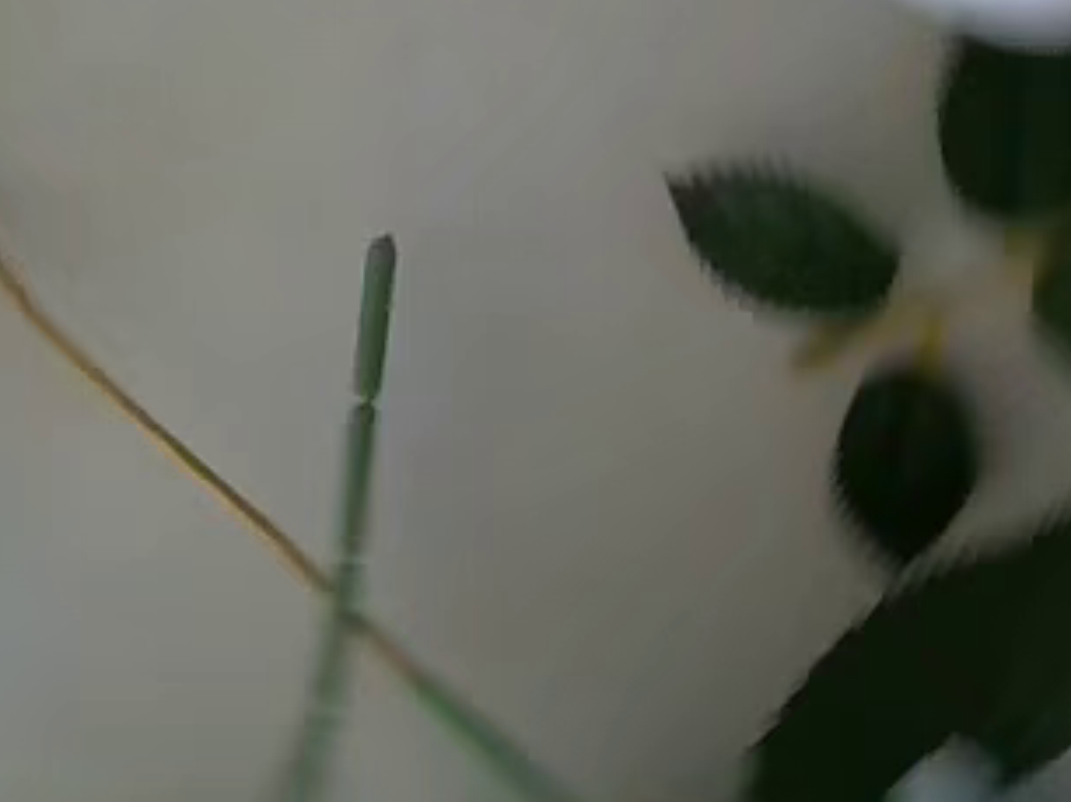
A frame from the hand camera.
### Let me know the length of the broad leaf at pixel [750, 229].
1.8 inches

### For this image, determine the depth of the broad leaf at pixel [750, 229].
10.2 inches

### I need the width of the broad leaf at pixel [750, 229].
1.0 inches

